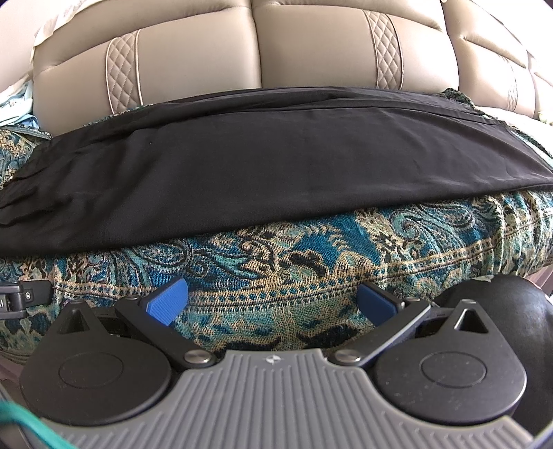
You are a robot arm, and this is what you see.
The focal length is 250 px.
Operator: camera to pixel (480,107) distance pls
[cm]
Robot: Pixel (480,107) lies at roughly 61.4 centimeters from the camera.
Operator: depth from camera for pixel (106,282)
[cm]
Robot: The distance between the lens and pixel (106,282) is 15.1 centimeters.
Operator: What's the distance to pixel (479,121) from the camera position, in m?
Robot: Seen from the camera, pixel (479,121) lies at a depth of 0.322 meters.
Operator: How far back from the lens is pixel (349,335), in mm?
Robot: The z-distance from the camera to pixel (349,335) is 142 millimeters.
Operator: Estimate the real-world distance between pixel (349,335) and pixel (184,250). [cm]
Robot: The estimated distance from pixel (184,250) to pixel (349,335) is 12.3 centimeters.
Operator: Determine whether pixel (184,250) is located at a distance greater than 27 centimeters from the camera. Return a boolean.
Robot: False
